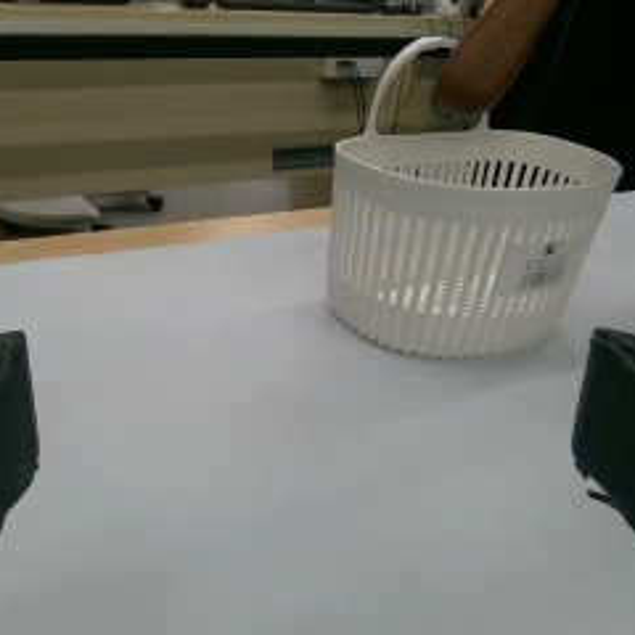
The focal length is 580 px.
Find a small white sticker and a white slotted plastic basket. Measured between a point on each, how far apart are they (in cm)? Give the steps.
Small white sticker: pixel (549, 268), depth ≈ 29.5 cm
White slotted plastic basket: pixel (459, 260), depth ≈ 28.6 cm
Gap across the image ≈ 5.0 cm
Depth gap = 29.5 − 28.6 = 0.9 cm
Distance = √(gap across the image² + depth gap²) = √(5.0² + 0.9²) = 5.1 cm
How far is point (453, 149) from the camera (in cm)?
37.6
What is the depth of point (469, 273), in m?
0.288
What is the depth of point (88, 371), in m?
0.301
